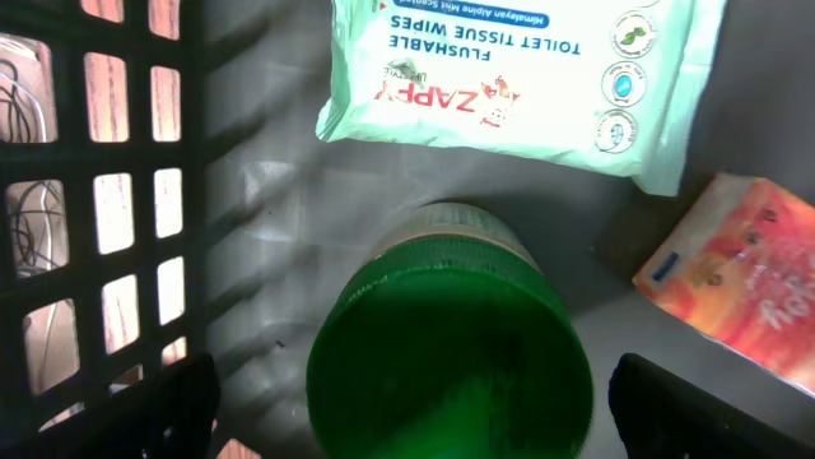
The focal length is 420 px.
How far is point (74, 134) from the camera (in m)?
0.115
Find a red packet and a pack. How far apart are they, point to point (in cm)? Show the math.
Red packet: pixel (726, 276), depth ≈ 13.6 cm
Pack: pixel (550, 80), depth ≈ 13.3 cm
Difference across the image ≈ 8.7 cm
Depth difference = 13.6 - 13.3 = 0.3 cm
Straight-line distance = √(difference across the image² + depth difference²) = √(8.7² + 0.3²) = 8.7 cm
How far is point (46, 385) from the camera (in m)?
0.118
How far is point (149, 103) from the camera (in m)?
0.139
